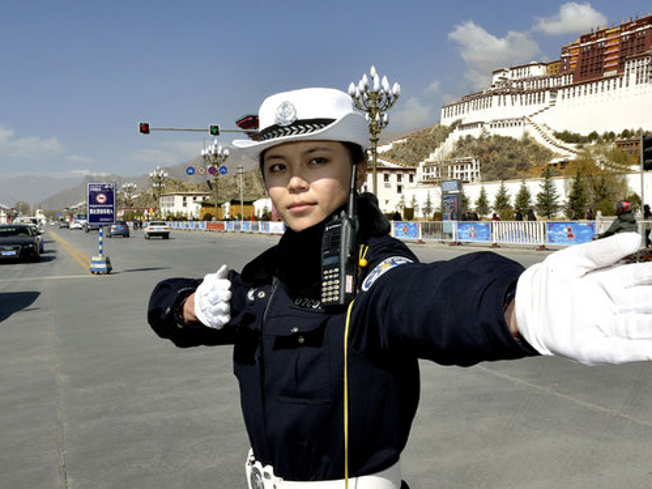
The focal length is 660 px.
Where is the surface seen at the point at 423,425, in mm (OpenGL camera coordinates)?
(741, -1368, -4931)

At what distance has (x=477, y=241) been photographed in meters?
30.1

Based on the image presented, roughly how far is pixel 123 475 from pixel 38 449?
0.95 metres

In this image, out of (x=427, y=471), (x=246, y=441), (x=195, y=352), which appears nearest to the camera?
(x=427, y=471)

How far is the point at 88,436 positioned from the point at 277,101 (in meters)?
4.06

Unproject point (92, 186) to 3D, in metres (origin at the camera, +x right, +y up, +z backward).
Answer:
(-7.38, 1.83, -21.46)

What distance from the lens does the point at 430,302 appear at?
4.06 feet

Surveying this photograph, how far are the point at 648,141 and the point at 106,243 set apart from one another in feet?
108

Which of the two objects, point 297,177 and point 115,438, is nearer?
point 297,177

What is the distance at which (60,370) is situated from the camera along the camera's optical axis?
7.31 m

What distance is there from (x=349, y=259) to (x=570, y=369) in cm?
586

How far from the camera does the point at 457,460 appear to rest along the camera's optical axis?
164 inches

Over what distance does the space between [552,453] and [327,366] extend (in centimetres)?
328

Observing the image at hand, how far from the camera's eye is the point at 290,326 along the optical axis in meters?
1.54

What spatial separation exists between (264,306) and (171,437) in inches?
143

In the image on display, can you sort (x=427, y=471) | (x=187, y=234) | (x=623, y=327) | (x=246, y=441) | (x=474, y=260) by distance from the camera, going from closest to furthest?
1. (x=623, y=327)
2. (x=474, y=260)
3. (x=427, y=471)
4. (x=246, y=441)
5. (x=187, y=234)

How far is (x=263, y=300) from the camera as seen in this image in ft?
5.51

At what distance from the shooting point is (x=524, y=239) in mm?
27430

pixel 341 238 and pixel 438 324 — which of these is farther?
pixel 341 238

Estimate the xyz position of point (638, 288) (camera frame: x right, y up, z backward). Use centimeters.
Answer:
(50, -7, -104)

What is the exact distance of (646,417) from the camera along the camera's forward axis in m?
4.83

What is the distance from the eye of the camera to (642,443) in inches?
168

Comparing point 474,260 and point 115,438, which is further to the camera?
point 115,438
